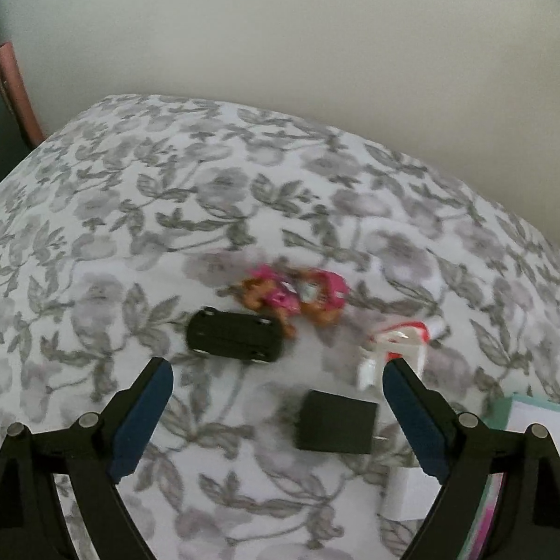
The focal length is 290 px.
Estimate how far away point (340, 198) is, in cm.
30.5
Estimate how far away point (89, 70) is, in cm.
48.6
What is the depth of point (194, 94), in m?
0.46
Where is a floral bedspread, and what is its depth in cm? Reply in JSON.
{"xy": [136, 218], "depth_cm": 29.2}
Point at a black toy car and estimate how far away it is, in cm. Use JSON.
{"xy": [239, 336], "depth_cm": 20.2}
